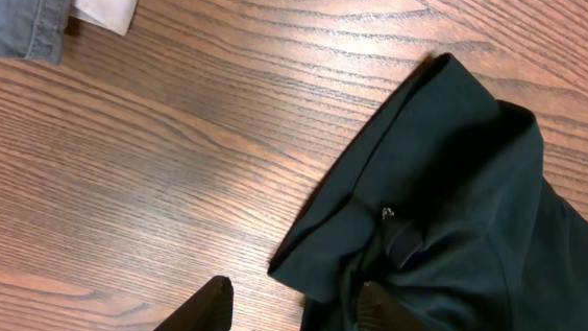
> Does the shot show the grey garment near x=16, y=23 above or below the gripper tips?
Above.
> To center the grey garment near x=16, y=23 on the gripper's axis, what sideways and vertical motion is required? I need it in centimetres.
13.1cm left / 6.6cm up.
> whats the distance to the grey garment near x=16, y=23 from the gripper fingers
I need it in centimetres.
17.7cm.
